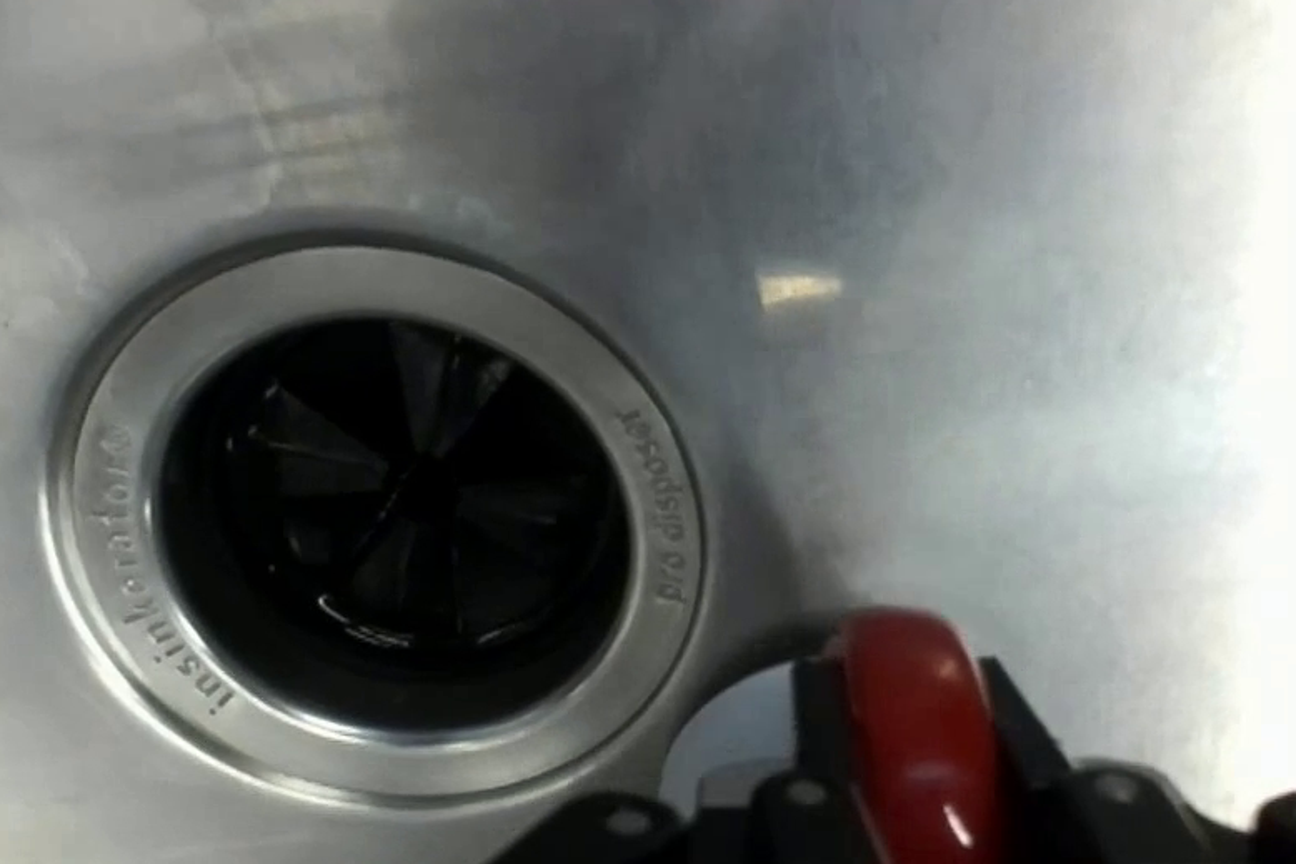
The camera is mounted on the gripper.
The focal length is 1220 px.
Prompt: Which side of the photo is the red handle near (922, 721) not on, right or left?
1) left
2) right
Response: 1

Prompt: If rows were numbered upward starting from the bottom edge, which of the red handle near (922, 721) or the drain near (375, 500) would be in a lower-numbered row?
1) the red handle
2) the drain
Response: 1

Prompt: A gripper starting at the camera moves straight at a fixed speed. Which of the drain near (375, 500) or the red handle near (922, 721) takes less time to reach?
1) the drain
2) the red handle
Response: 2

Prompt: If I flick the red handle near (922, 721) sideways toward whichever left-or-right border of the image is farthest, does it go left or right?
1) left
2) right
Response: 1

Prompt: If this image loads line by line from the bottom up, which of the red handle near (922, 721) or the drain near (375, 500) appears on screen first?
1) the drain
2) the red handle
Response: 2

